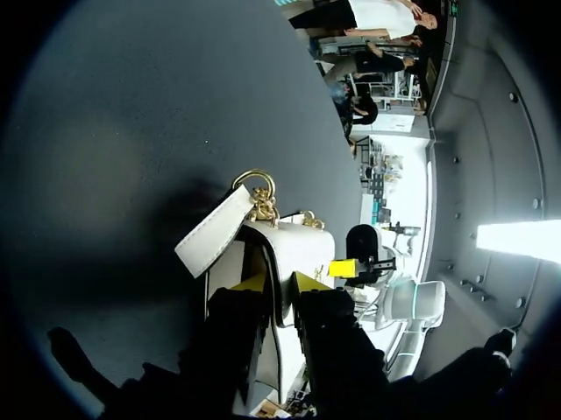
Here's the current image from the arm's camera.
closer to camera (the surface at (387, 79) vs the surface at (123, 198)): the surface at (123, 198)
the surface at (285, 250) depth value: 0.113 metres
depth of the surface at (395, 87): 2.654 metres
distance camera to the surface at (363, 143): 4.969 metres
